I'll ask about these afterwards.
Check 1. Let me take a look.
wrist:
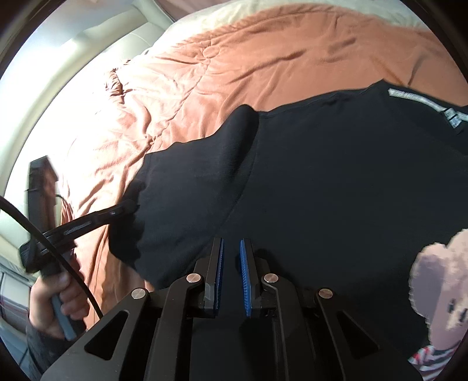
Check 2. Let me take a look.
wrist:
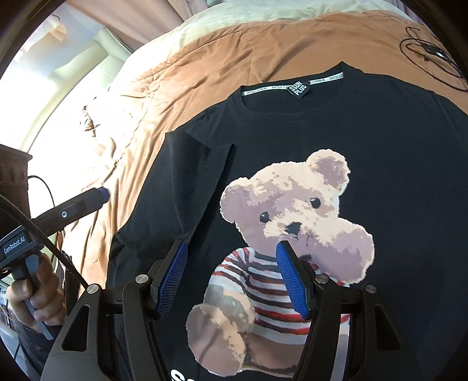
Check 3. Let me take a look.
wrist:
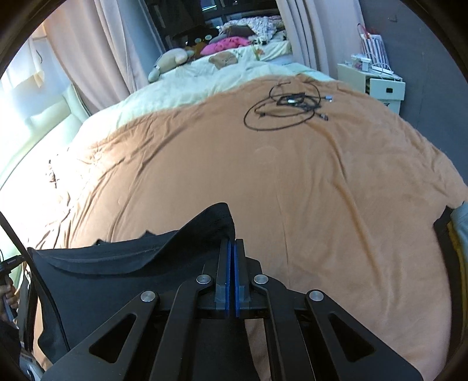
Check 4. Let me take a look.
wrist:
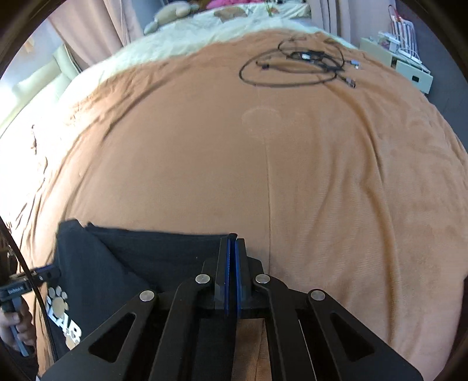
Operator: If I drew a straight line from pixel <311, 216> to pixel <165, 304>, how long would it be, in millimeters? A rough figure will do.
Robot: 127
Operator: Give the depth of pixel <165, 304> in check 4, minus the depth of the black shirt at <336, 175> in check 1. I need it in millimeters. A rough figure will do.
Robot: -57
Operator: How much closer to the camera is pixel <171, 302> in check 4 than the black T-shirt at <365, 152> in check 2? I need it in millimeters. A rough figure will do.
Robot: 52
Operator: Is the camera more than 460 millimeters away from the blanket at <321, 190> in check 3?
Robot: no
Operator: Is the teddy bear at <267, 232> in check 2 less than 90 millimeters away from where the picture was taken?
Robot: no
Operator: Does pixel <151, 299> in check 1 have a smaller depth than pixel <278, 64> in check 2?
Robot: yes
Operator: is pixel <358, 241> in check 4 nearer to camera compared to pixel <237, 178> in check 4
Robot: yes
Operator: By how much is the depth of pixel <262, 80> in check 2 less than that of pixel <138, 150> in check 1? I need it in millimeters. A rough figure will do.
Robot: 94
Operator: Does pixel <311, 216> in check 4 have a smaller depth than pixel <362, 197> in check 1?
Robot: no
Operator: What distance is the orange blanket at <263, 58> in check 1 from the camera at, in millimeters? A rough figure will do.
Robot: 261
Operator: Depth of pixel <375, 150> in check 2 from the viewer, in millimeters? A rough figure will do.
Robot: 114
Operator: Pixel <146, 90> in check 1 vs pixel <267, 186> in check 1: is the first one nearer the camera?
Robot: no
